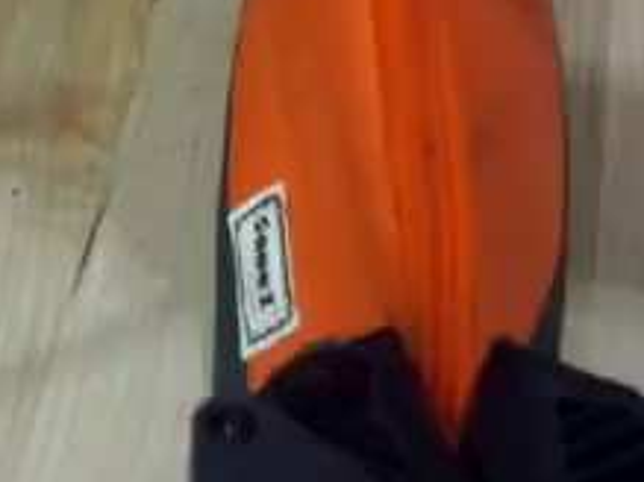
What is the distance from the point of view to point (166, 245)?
11.68 inches

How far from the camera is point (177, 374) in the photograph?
277 mm

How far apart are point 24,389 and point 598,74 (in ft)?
0.615

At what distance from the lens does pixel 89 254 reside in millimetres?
295

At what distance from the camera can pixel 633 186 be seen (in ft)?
1.011

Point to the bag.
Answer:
(398, 92)

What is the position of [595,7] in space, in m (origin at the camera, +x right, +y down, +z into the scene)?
(0.081, -0.070, 0.341)

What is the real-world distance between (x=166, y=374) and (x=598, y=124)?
5.58 inches

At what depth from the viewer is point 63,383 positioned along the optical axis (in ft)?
0.902

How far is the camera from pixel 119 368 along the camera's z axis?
278 mm

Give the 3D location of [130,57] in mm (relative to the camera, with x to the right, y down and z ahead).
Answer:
(-60, -57, 331)

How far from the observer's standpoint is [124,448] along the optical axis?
0.267 meters

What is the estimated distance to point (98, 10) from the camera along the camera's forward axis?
341 mm
